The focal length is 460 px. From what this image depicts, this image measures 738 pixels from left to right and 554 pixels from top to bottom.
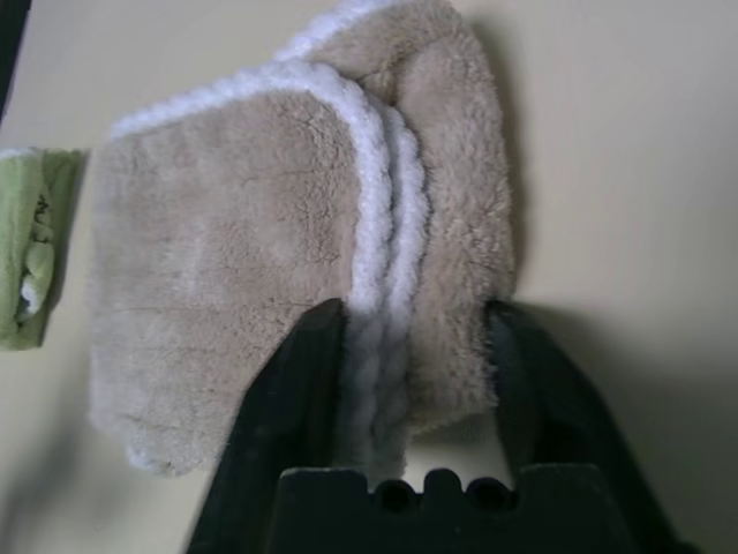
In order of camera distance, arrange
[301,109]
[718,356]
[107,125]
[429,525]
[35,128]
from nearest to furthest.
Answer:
[429,525]
[718,356]
[301,109]
[107,125]
[35,128]

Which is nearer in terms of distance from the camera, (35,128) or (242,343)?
(242,343)

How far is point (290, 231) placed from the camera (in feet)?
0.43

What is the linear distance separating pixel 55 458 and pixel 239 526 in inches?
9.72

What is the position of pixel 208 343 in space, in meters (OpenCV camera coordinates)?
(-0.047, 0.019, 0.139)

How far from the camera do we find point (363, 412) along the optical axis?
0.10 metres

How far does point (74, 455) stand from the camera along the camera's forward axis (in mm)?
233

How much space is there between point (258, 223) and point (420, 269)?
0.05 meters

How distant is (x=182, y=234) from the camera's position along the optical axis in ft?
0.49

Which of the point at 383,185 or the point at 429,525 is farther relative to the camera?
the point at 383,185

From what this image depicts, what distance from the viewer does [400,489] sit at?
0.219 feet

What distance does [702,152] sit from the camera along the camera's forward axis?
0.312ft

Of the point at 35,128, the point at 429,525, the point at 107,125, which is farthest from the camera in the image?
the point at 35,128

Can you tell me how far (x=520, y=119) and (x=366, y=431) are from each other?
88 millimetres

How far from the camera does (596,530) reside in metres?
0.06

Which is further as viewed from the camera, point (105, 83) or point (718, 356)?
point (105, 83)

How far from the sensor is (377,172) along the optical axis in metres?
0.11

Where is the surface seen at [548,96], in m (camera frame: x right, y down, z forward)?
(0.049, -0.049, 0.117)

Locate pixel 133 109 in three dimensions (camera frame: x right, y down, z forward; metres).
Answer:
(-0.134, -0.103, 0.265)

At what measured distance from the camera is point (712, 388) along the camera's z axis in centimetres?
8.9

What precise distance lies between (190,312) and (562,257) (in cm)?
11.0

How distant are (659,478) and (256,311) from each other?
0.342 feet

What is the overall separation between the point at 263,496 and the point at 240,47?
0.657 feet
